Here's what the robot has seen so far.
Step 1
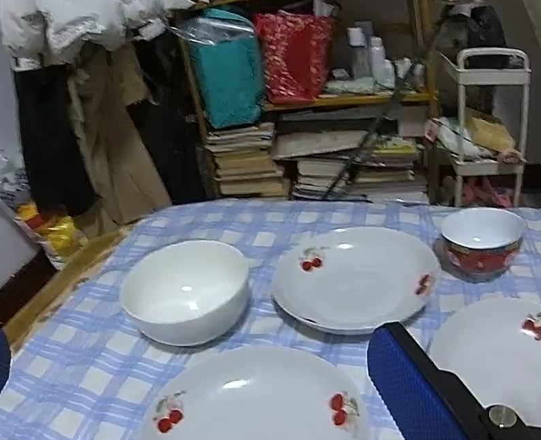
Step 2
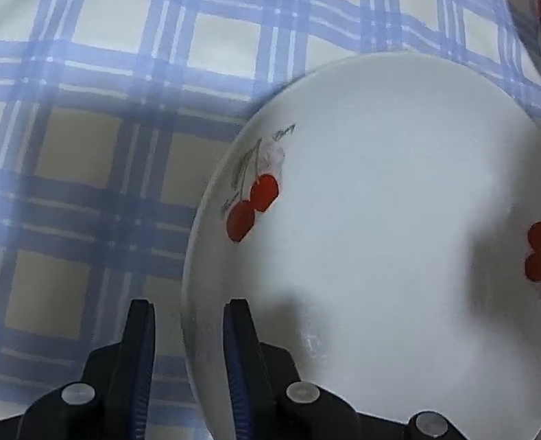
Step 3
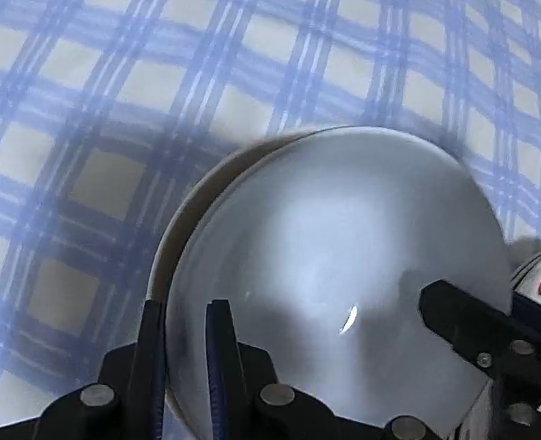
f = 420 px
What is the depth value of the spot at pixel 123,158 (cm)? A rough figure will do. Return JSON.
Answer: {"value_cm": 19}
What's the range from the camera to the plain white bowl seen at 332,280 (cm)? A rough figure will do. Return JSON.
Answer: {"value_cm": 15}
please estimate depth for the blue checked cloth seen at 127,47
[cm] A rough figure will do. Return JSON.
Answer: {"value_cm": 21}
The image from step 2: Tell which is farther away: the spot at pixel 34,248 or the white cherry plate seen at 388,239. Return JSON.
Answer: {"value": "white cherry plate seen at 388,239"}
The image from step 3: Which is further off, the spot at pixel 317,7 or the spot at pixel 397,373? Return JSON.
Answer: {"value": "spot at pixel 317,7"}
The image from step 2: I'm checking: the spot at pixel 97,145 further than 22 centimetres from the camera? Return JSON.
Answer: {"value": false}
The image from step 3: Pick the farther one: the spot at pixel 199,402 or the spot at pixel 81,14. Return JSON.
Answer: {"value": "spot at pixel 81,14"}
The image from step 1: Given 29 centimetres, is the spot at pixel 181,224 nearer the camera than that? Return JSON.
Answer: {"value": false}
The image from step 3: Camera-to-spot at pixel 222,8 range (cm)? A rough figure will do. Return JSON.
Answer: {"value_cm": 23}
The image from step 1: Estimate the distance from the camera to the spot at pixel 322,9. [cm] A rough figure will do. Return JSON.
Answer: {"value_cm": 102}
